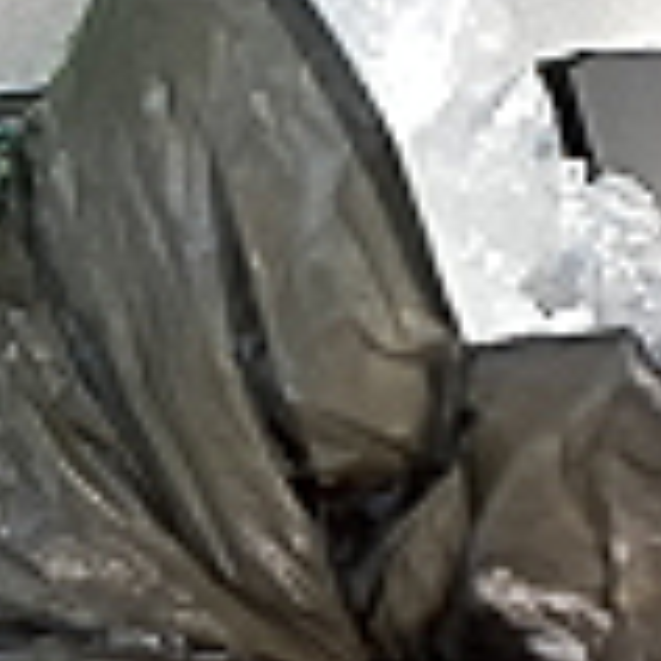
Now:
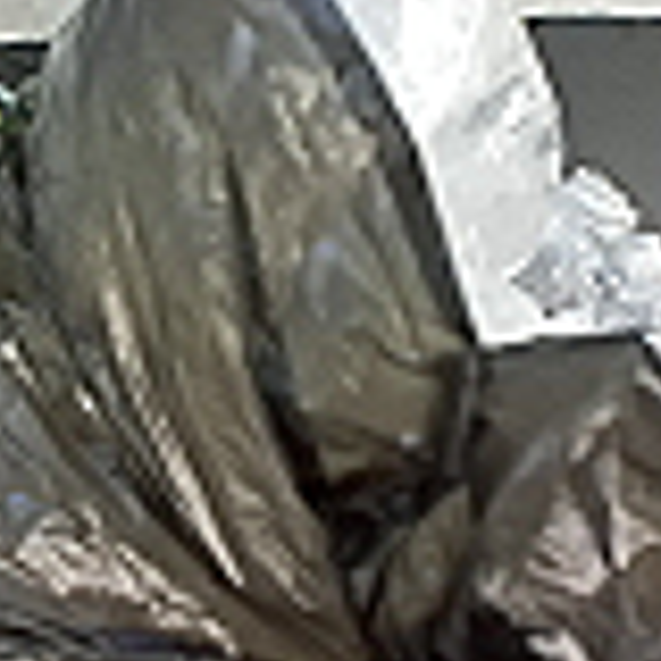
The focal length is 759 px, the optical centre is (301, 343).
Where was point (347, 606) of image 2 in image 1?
moved
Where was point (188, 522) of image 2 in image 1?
moved
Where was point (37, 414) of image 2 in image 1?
moved
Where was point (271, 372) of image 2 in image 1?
moved
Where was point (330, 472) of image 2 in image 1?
moved
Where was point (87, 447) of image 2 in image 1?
moved
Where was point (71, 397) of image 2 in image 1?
moved
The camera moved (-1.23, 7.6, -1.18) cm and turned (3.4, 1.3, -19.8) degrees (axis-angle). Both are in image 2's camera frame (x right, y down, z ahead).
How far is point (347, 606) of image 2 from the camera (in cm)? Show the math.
Same point in image 1: it moved, so can't triangulate
Estimated depth ≈ 11.8 cm
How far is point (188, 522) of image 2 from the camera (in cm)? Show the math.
Same point in image 1: it moved, so can't triangulate
Estimated depth ≈ 12.1 cm
